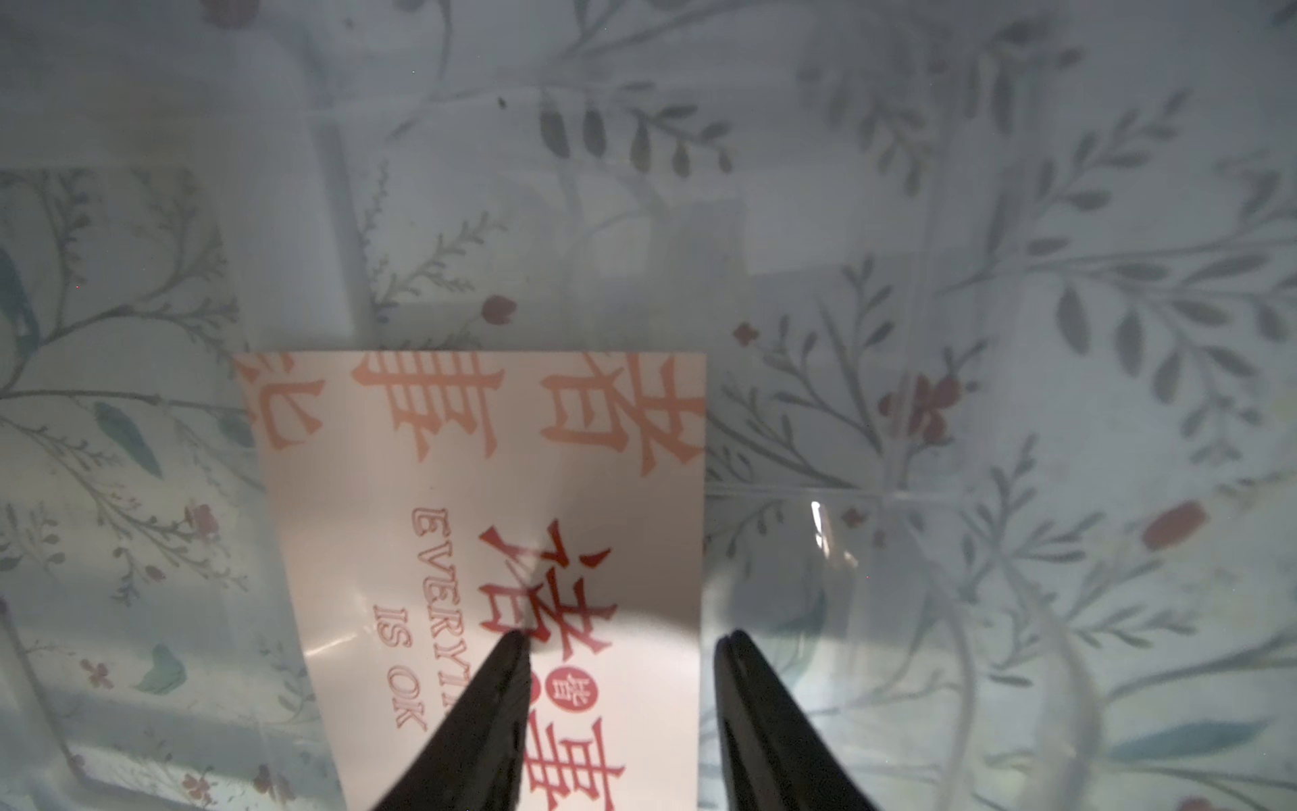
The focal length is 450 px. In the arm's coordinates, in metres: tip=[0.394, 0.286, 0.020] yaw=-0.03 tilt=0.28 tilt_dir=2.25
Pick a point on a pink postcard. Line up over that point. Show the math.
Pink postcard: at (484, 485)
Where the gripper would land: (635, 641)
Error right in the image ≈ -0.032 m
Error up in the image ≈ 0.032 m
Image right, in the arm's axes = (cos(yaw), sin(yaw)) = (cos(-0.03), sin(-0.03)) = (1.000, -0.030)
Image up, in the arm's axes = (-sin(yaw), cos(yaw)) = (0.030, 1.000)
Move = error right · image right + error up · image up = -0.032 · (1.000, -0.030) + 0.032 · (0.030, 1.000) = (-0.031, 0.033) m
Goal = tip + move = (0.394, 0.286) + (-0.031, 0.033) = (0.363, 0.319) m
Distance to move = √((-0.031)² + 0.033²) = 0.045 m
Lined up before moving (within 0.02 m)? 0.045 ≥ 0.02, so no
